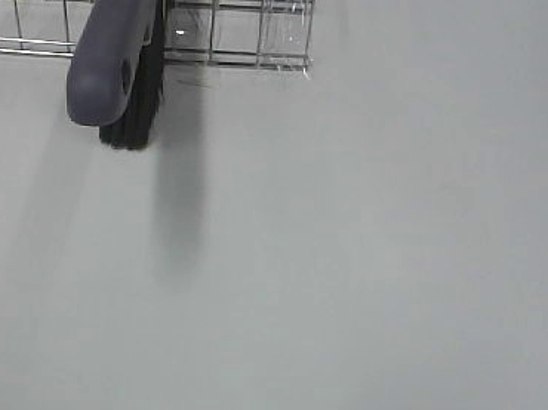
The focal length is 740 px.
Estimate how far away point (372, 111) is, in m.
0.54
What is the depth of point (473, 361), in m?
0.41
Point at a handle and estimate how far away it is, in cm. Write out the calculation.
Location: (101, 76)
Opposite edges: (83, 30), (139, 49)
Apparent size = sqrt((139 - 83)^2 + (49 - 30)^2) = 59 px
Actual size: about 2.8 cm
Depth = focal length * actual size / apparent size = 740 * 2.8 / 59 = 35.1 cm
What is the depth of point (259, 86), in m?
0.56
